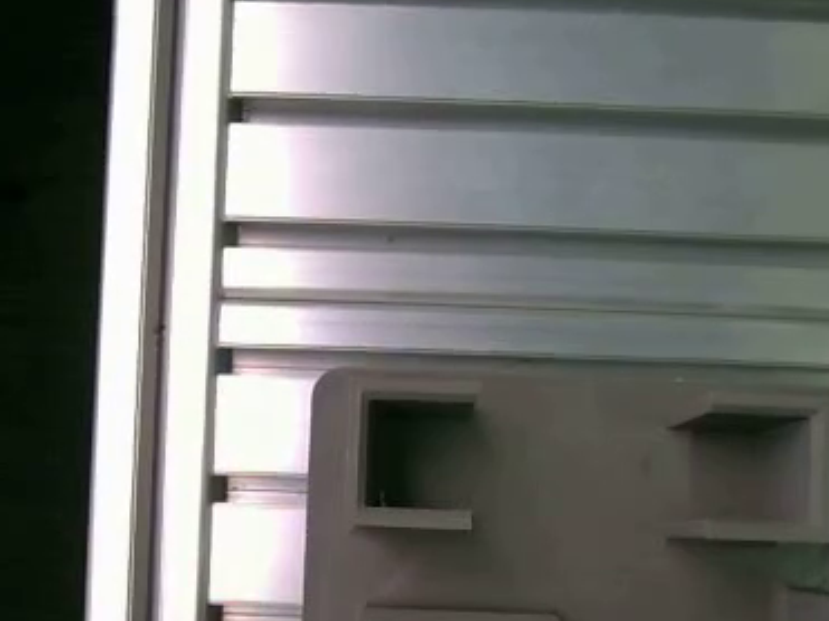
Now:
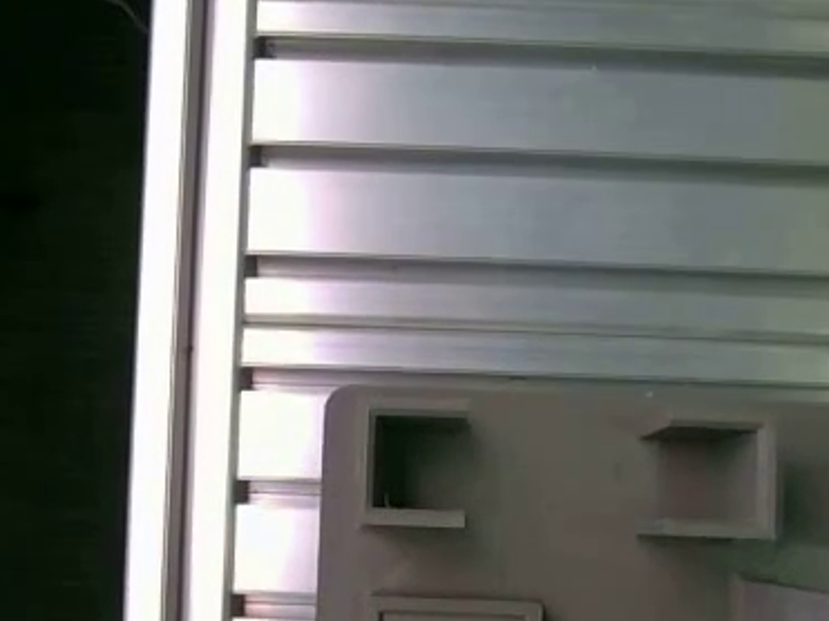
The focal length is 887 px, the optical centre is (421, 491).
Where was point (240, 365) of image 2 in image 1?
[217, 345]
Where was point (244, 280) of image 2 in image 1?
[222, 250]
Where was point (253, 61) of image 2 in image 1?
[232, 2]
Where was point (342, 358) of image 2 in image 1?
[332, 337]
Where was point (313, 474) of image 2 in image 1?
[300, 469]
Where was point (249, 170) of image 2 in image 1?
[227, 126]
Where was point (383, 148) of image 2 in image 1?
[378, 101]
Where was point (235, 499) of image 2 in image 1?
[211, 496]
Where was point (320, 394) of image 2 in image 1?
[308, 378]
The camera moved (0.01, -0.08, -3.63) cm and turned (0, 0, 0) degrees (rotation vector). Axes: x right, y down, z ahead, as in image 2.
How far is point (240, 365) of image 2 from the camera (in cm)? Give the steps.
Same point in image 1: (217, 345)
Lens distortion: small
With the camera's turn undone = (217, 345) rotated by (0, 0, 0) degrees = (217, 345)
Disparity in x = 217 - 240 = -23 px
Pixels from centre = 217 - 421 = -204 px
Depth = (focal length × move right - pixels from centre × move ahead) / disparity = (887 × 0.01 - (-204) × (-3.63)) / (-23) = (8.87 - 740.52) / (-23) = -731.65 / (-23) = 31.8 cm
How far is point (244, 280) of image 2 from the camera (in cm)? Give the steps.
Same point in image 1: (222, 250)
Lens distortion: small
With the camera's turn undone = (222, 250) rotated by (0, 0, 0) degrees = (222, 250)
Disparity in y = 250 - 280 = -30 px
Pixels from centre = 250 - 491 = -241 px
Depth = (focal length × move down - pixels from centre × move ahead) / disparity = (887 × (-0.08) - (-241) × (-3.63)) / (-30) = (-70.96 - 874.83) / (-30) = -945.79 / (-30) = 31.5 cm
